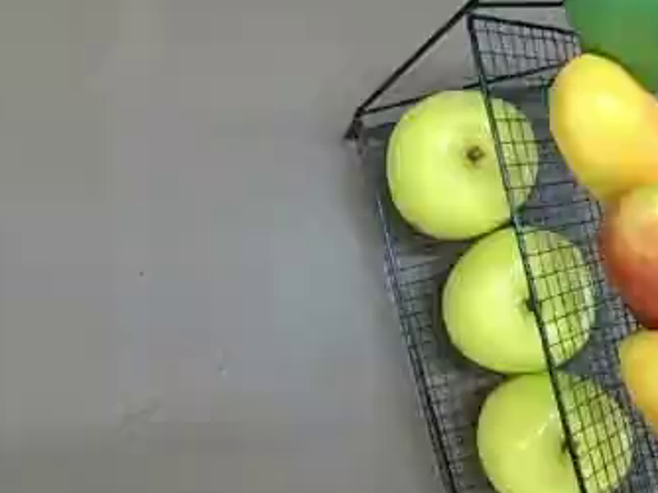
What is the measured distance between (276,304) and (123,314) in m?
0.127

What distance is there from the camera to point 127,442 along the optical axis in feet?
2.001

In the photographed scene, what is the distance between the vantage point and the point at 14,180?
0.628 metres

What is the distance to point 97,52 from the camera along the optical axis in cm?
64.7

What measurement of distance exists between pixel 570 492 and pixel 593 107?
27.4 centimetres

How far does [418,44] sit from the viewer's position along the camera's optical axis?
669 millimetres

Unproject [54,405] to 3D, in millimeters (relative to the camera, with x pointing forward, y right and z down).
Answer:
(609, -225, 130)

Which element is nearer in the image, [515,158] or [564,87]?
[564,87]

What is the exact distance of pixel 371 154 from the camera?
655 mm

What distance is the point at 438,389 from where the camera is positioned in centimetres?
63.3

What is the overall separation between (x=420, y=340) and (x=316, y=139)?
0.622ft

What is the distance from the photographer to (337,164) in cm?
65.2

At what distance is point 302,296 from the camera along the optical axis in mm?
636

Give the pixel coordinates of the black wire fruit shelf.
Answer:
(434,306)

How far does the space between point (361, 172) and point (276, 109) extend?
0.088 metres

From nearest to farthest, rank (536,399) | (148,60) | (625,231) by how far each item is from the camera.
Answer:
(625,231) < (536,399) < (148,60)

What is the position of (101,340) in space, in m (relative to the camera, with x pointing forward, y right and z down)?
(0.619, -0.187, 0.077)

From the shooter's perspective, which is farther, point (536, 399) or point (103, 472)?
point (103, 472)
